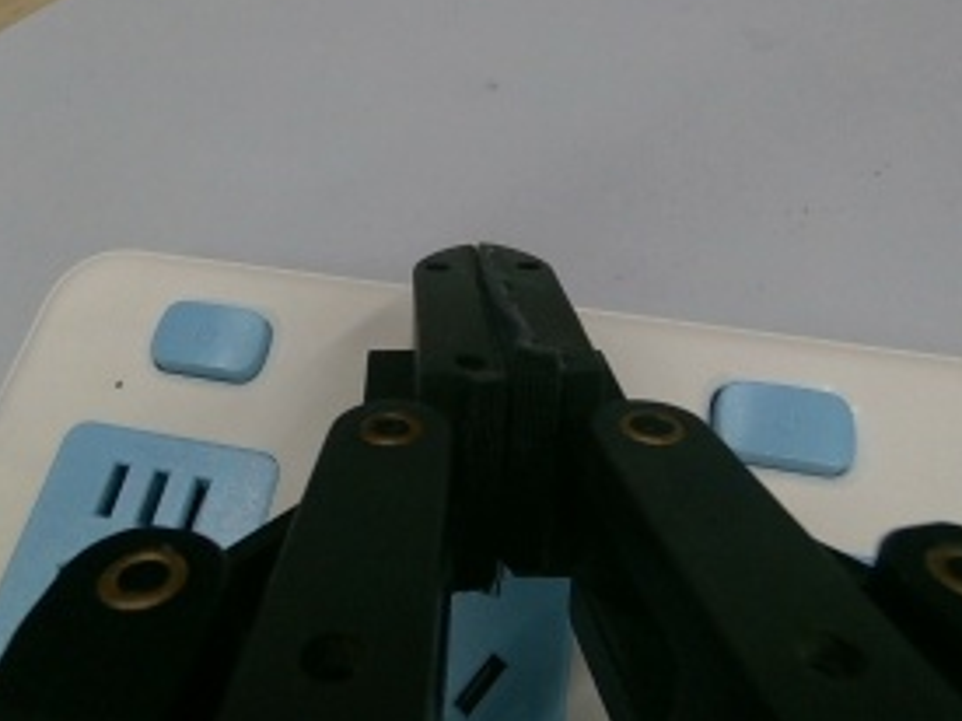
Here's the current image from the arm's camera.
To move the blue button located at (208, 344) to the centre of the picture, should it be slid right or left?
right

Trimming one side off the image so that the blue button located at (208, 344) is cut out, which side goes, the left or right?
left

